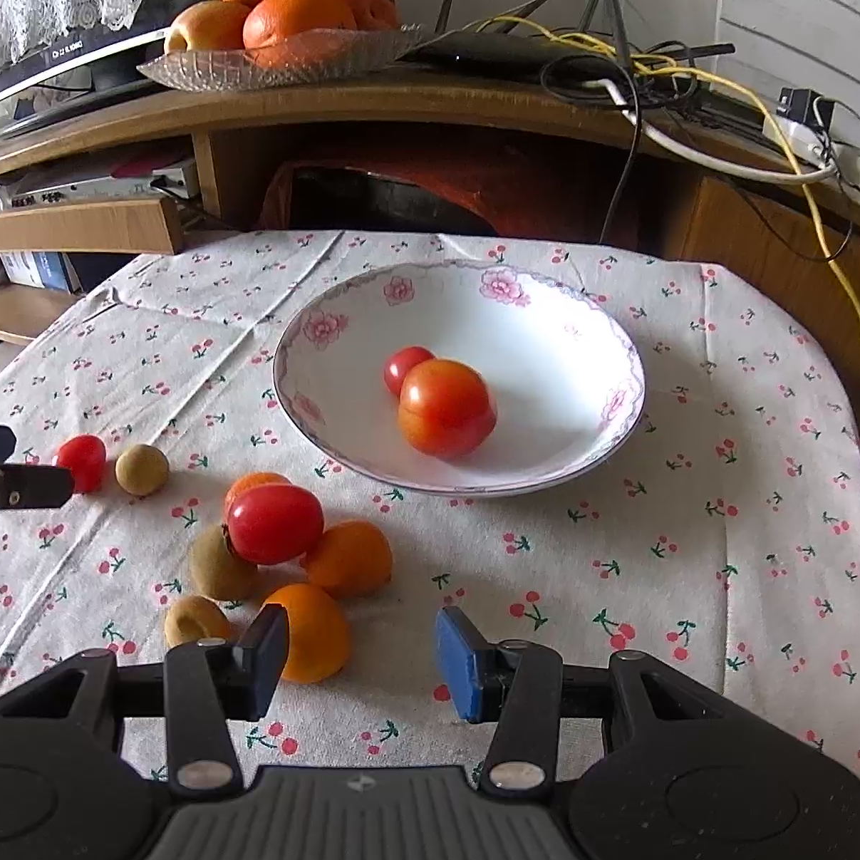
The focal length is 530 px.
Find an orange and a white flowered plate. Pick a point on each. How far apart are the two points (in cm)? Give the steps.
Orange: pixel (311, 631), depth ≈ 17.2 cm
White flowered plate: pixel (571, 442), depth ≈ 23.2 cm
Gap in the image plane ≈ 13.4 cm
Depth gap = 23.2 − 17.2 = 6.0 cm
Distance = √(gap in the image plane² + depth gap²) = √(13.4² + 6.0²) = 14.7 cm
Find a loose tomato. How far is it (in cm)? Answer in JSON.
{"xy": [83, 462], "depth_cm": 24.3}
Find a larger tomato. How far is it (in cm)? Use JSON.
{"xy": [446, 407], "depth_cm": 21.6}
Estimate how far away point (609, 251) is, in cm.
32.1
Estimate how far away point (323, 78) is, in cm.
31.2
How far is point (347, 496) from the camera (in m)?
0.240
